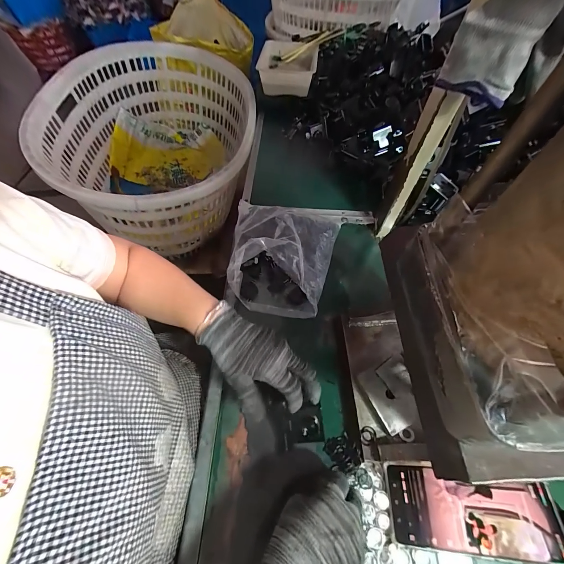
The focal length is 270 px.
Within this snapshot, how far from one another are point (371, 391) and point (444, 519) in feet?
0.47

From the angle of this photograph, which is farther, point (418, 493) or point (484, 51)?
point (418, 493)

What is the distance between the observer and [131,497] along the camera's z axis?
20.2 cm

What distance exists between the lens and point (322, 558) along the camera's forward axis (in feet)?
0.78

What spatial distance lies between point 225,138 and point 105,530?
42.62 inches

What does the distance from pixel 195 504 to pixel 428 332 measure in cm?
33.3

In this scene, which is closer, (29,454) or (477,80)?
(29,454)

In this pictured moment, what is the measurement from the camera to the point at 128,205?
0.52 m

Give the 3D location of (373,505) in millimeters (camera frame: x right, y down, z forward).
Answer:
(107, 262, 318)

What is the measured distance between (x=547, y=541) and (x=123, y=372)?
0.44 metres

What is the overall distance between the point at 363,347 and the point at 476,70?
33.8 centimetres

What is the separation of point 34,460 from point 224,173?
55.0 centimetres

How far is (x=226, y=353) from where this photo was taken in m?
0.31

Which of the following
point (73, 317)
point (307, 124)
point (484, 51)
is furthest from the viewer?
point (307, 124)

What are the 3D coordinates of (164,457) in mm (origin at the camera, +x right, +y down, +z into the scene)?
(-111, 165, 257)

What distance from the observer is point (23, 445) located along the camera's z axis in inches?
6.55

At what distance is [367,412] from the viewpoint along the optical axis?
351 mm

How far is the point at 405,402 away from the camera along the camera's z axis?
0.34 m

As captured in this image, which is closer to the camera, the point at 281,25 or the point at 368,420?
the point at 368,420

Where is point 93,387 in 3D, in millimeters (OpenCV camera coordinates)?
(-143, 80, 207)

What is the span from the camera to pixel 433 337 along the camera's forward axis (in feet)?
0.57

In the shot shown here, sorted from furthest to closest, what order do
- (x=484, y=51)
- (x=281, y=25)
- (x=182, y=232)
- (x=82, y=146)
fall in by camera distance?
(x=281, y=25), (x=82, y=146), (x=182, y=232), (x=484, y=51)

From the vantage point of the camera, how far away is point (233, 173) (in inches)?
24.70
